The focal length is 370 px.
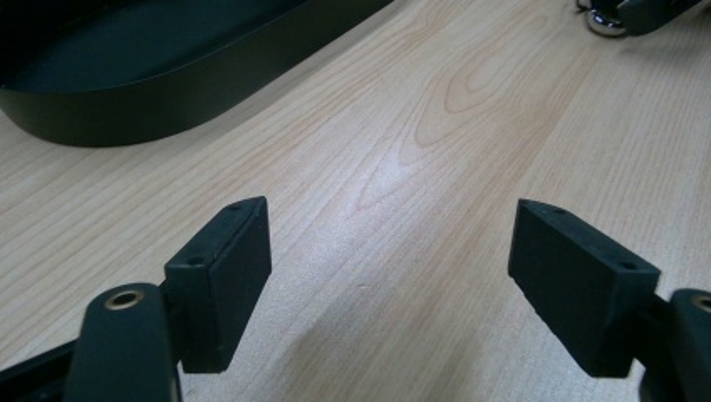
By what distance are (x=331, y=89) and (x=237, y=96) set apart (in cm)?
4.9

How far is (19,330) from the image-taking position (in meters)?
0.121

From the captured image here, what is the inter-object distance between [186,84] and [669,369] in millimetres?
184

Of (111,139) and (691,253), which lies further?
(111,139)

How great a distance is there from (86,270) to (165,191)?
0.041 m

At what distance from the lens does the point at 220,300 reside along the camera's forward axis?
0.226 feet

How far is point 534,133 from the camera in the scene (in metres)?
0.175

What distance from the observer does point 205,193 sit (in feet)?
0.511

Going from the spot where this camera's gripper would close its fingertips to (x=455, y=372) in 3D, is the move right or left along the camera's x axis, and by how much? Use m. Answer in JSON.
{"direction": "right", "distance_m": 0.021}

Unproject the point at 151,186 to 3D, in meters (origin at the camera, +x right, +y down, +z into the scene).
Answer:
(-0.089, -0.006, 0.158)

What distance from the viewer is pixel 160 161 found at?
0.167m

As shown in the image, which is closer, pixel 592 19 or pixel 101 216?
pixel 101 216

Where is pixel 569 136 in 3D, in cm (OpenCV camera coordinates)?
(10.3, -3.1, 17.4)

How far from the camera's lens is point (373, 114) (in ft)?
0.605

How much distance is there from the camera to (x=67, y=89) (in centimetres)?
19.7

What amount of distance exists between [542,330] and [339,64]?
16.9 centimetres

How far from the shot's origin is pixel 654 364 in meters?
0.060

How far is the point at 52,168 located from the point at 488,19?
0.262 meters

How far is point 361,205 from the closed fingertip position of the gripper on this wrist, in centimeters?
3.9

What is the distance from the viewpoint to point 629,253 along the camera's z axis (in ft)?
0.223

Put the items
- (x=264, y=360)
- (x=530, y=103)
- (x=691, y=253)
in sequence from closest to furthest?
(x=264, y=360) < (x=691, y=253) < (x=530, y=103)

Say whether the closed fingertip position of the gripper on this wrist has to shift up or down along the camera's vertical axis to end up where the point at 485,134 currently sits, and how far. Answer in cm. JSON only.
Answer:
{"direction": "up", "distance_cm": 4.0}

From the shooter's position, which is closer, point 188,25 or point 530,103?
point 530,103

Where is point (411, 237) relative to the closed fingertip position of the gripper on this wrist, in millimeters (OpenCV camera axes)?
(12, 6, 29)

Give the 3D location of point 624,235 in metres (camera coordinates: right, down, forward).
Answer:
(0.105, 0.013, 0.141)

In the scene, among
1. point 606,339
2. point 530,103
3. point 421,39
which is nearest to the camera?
point 606,339

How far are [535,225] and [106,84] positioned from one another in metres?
0.225
